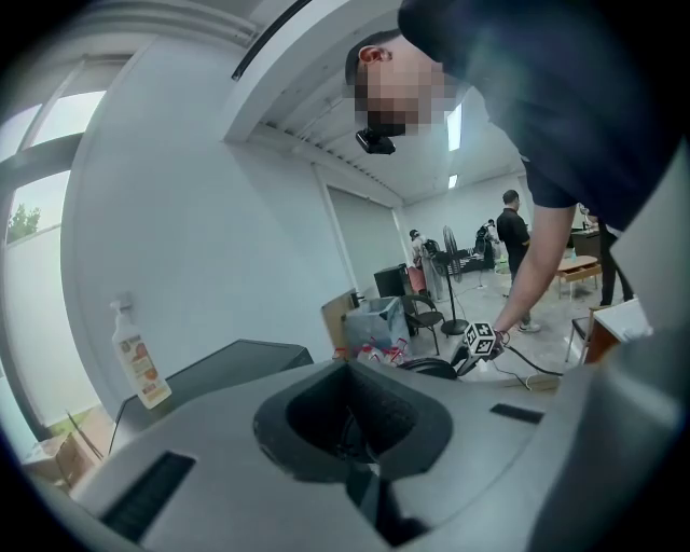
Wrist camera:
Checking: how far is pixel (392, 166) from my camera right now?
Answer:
Approximately 287.0 cm.
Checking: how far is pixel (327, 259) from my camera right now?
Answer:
Approximately 183.0 cm.
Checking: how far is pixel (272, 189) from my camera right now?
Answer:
Approximately 136.3 cm.
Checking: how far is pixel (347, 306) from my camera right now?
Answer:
Approximately 190.4 cm.
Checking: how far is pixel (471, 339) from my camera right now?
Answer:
Approximately 40.9 cm.
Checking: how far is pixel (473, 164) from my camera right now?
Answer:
Approximately 295.6 cm.
